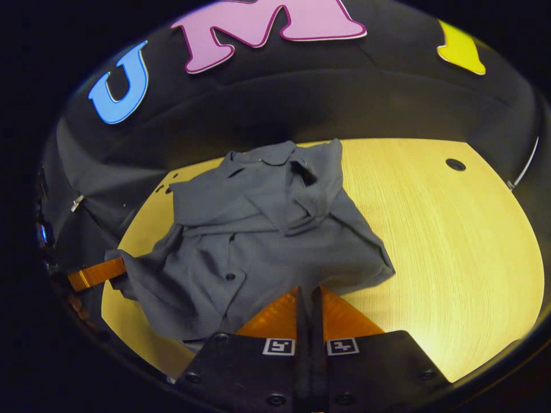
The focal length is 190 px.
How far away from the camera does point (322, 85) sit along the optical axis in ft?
0.960

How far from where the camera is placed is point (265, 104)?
0.358 metres

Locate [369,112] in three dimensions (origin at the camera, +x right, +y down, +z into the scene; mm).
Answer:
(201, -249, 330)

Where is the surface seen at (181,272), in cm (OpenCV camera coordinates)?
(-16.4, 12.2, 26.5)

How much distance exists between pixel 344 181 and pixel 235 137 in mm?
325

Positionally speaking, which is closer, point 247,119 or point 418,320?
point 418,320

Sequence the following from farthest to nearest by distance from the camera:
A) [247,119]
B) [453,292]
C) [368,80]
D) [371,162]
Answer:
[247,119] > [371,162] > [368,80] > [453,292]

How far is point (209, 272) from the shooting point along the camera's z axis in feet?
0.743

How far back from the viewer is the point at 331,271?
212 millimetres

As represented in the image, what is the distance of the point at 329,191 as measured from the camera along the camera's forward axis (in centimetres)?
29.1

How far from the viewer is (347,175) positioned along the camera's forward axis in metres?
0.347

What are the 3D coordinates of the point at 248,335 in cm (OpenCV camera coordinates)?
(-1.9, 7.7, 7.6)

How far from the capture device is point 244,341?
2.58 inches

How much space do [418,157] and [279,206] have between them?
345 millimetres

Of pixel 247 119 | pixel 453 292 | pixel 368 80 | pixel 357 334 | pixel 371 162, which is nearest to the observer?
pixel 357 334

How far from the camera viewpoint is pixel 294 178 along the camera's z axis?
0.280 m

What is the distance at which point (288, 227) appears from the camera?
26.3 centimetres

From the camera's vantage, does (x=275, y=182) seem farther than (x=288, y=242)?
Yes

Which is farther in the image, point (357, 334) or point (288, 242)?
point (288, 242)

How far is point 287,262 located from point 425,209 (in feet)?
0.803

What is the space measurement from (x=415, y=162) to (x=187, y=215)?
0.498 metres

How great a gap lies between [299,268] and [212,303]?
0.426 feet

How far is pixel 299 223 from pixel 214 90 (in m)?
0.368
